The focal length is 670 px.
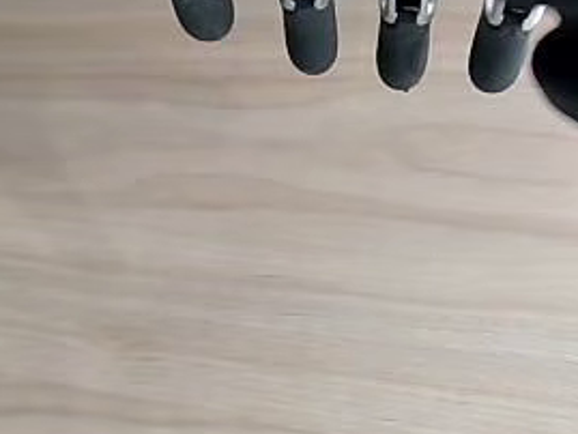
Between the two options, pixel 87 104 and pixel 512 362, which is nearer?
pixel 512 362

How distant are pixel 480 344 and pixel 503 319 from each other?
0.01 metres

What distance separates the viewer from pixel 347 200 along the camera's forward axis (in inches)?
10.74

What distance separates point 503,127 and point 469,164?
0.74 inches

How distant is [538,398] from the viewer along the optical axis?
9.32 inches

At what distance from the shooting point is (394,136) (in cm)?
26.9

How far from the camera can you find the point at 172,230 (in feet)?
0.98

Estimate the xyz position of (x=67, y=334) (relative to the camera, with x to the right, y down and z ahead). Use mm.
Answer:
(-99, 53, 312)

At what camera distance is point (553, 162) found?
0.24m

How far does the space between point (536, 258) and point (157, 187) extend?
6.46 inches

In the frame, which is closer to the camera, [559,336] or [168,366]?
[559,336]

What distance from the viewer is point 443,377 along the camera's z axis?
251 millimetres

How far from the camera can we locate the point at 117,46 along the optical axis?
0.32 m

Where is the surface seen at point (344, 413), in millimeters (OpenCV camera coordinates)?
(22, 79, 263)

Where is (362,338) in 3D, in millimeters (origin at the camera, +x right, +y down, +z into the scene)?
(29, 49, 264)

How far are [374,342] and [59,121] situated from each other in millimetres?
179

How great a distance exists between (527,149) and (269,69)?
0.11 m

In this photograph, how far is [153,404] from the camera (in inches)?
11.55

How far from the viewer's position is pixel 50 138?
326mm

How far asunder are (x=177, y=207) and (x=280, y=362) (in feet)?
0.27

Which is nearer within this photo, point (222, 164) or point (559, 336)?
point (559, 336)
